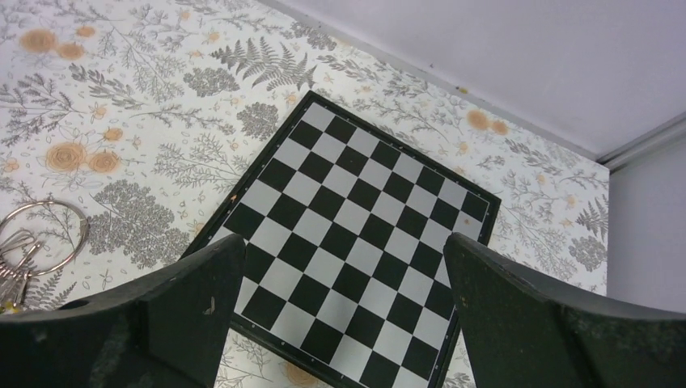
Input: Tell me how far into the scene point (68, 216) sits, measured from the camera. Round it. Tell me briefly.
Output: From the lens, point (68, 216) is about 15 inches away.
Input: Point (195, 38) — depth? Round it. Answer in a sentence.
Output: As far as I can tell, point (195, 38) is 20 inches from the camera.
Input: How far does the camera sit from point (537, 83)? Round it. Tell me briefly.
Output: The camera is separated from point (537, 83) by 22 inches.
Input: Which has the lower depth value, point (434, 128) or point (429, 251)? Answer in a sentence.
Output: In this photo, of point (434, 128) and point (429, 251), the one closer to the camera is point (429, 251).
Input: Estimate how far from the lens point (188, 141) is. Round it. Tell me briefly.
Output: The depth at point (188, 141) is 18 inches.
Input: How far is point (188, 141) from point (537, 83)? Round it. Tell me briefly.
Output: The Euclidean distance from point (188, 141) to point (537, 83) measures 21 inches.
